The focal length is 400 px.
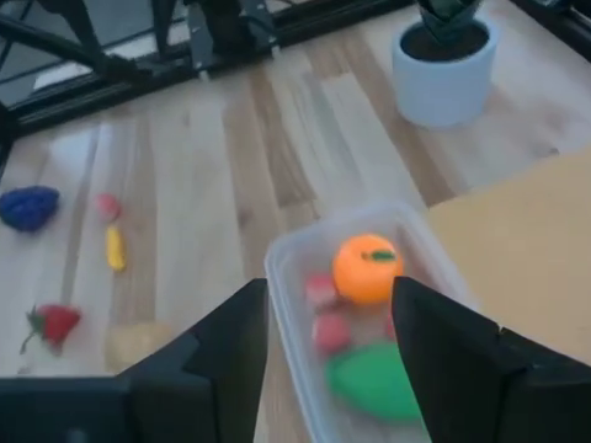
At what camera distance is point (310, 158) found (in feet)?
1.419

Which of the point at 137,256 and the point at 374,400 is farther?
the point at 137,256

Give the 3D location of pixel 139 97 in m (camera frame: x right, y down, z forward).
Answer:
(-0.229, -0.182, 0.586)

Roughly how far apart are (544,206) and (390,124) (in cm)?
17.9

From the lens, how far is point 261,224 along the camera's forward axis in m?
0.393

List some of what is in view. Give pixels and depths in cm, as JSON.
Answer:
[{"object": "orange fruit", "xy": [366, 267], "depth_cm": 28.6}]

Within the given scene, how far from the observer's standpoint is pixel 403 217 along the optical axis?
0.304 meters

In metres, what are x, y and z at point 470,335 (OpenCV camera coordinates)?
(0.031, 0.020, 0.070)

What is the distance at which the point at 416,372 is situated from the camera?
9.0 centimetres

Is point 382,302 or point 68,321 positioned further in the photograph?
point 68,321

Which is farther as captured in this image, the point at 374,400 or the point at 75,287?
the point at 75,287

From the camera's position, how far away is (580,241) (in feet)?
0.926

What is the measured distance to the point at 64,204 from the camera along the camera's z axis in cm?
47.9

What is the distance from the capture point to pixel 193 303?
0.357 m

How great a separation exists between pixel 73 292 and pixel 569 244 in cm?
43.6

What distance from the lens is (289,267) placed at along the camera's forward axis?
31.4 centimetres

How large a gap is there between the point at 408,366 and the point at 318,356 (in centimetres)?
19.6

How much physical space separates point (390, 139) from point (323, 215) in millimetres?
116
